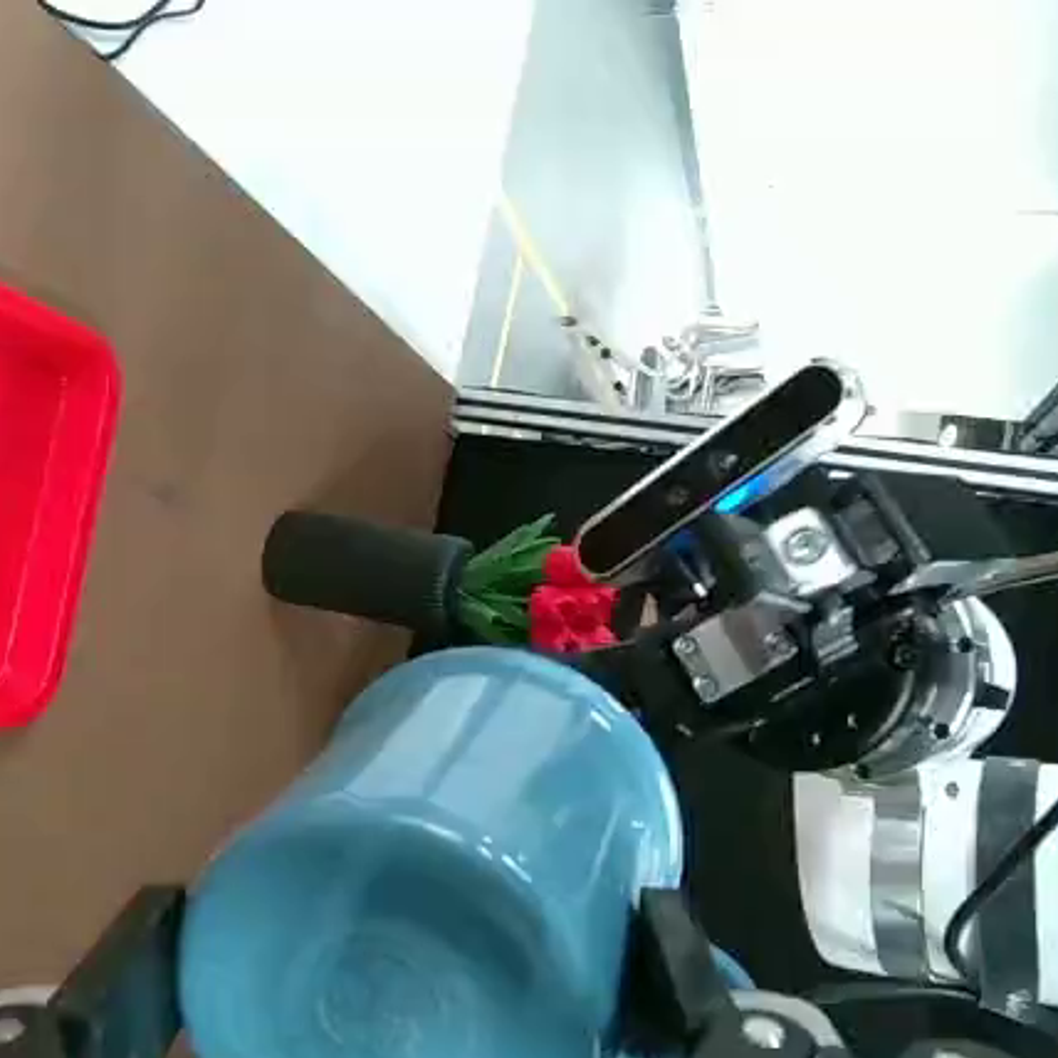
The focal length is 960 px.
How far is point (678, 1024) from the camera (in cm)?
11.0
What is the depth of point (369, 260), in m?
1.032
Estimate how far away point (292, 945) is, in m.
0.131
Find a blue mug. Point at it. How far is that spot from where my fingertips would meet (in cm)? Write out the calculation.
Where the fingertips would meet: at (415, 918), depth ≈ 15.6 cm
Blue mug: at (391, 975), depth ≈ 12.9 cm
Ahead = object depth − fingertip depth = 12.9 − 15.6 = -2.7 cm
Right of the fingertips ≈ -0.2 cm
Down from the fingertips ≈ -0.1 cm
Distance = √(ahead² + right² + down²) = √((-2.7)² + (-0.2)² + (-0.1)²) = 2.7 cm
